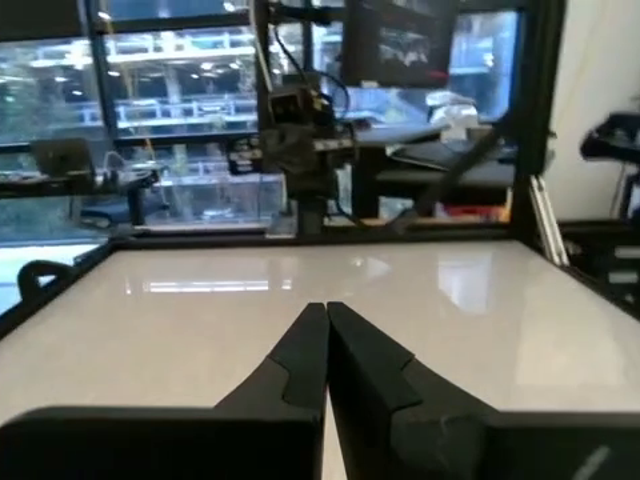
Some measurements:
1. Hey, which is nearer the camera, point (347, 62) or point (243, 295)?
point (243, 295)
2. how far away is point (4, 283) from the camera in this shot
In mm, please. Roughly is fine. Don't use digits.
two thousand six hundred sixty-three millimetres
3. Give me the range from the camera to point (79, 91). In mm, please. Roughly is fine. Don't use digits.
two thousand nine hundred ninety millimetres
